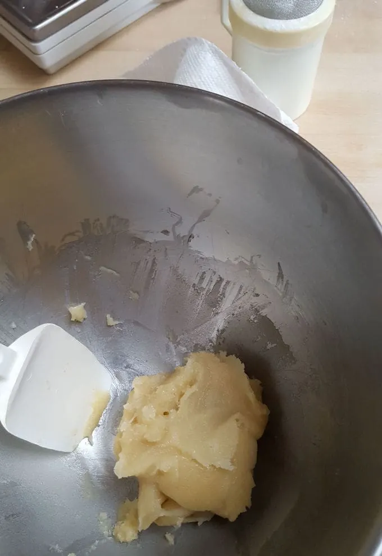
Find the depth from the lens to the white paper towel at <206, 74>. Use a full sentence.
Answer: From where the picture was taken, the white paper towel at <206, 74> is about 25.3 in away.
